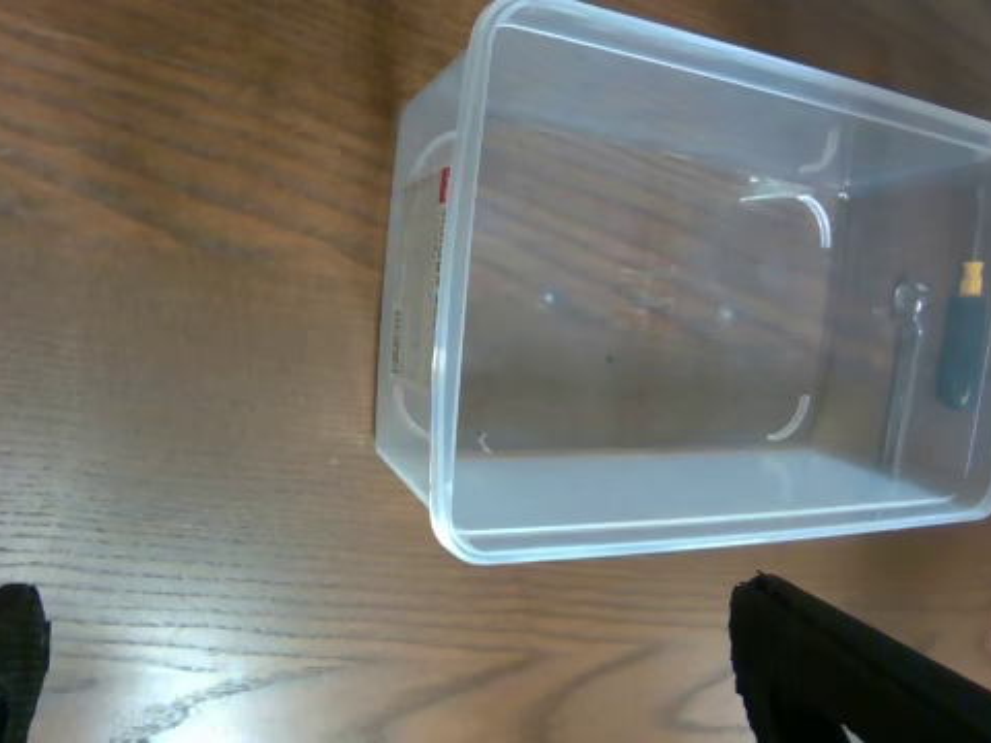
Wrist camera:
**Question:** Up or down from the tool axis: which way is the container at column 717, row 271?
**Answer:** Down

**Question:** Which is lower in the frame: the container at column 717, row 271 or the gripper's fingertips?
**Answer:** The gripper's fingertips

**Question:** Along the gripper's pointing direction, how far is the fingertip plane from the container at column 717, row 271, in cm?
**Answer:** Approximately 29.2 centimeters

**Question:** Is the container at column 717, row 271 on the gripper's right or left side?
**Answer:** Right

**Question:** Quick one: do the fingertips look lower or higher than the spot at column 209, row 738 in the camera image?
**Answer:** Higher

